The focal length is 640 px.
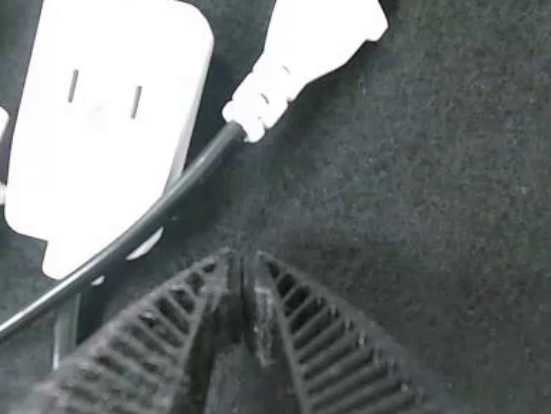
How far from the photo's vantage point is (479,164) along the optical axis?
136 mm

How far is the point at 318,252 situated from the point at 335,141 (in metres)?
0.024

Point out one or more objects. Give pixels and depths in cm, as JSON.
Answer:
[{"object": "loose two-prong plug", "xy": [315, 10], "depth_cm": 12.2}, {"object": "outlet socket", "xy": [108, 121], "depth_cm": 11.9}]

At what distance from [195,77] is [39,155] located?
32mm

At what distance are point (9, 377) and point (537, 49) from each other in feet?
0.427

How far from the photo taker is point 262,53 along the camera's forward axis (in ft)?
0.448

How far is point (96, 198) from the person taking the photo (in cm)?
12.0

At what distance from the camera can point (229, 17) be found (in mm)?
137

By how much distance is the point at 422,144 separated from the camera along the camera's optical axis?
13.6cm

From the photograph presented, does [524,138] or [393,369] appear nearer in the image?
[393,369]

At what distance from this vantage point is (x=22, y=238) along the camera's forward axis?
0.136 metres

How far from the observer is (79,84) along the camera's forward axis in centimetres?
11.9

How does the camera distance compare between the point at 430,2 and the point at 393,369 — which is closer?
the point at 393,369

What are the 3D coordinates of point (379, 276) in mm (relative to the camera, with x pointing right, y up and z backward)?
(22, -14, -135)

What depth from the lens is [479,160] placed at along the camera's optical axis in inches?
5.35

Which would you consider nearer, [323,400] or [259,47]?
[323,400]

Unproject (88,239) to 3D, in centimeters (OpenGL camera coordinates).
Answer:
(-3.5, -0.6, -12.1)
